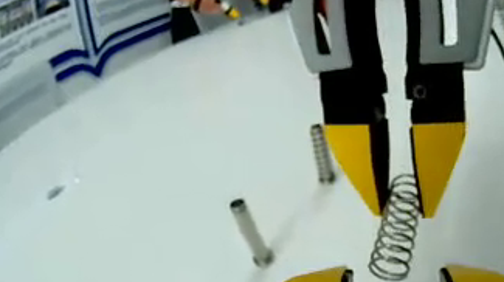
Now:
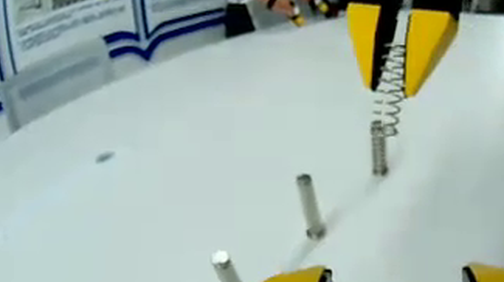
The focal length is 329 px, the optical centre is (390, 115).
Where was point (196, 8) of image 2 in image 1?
[141, 16]
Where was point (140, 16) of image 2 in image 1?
[87, 31]
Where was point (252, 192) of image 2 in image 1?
[197, 214]
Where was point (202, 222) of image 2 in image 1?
[150, 253]
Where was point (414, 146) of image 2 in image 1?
hidden
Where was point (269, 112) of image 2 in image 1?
[212, 121]
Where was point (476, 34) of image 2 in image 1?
hidden
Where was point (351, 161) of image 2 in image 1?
[297, 168]
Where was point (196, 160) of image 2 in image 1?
[141, 183]
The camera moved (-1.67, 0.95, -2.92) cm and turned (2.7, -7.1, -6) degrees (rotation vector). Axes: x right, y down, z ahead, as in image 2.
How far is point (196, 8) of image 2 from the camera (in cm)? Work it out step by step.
Match in image 1: (141, 16)
Lens distortion: too large to triangulate
Depth by eye ~ 204.7 cm
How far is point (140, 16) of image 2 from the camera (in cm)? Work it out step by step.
Match in image 1: (87, 31)
Lens distortion: too large to triangulate
Depth by eye ~ 163.8 cm
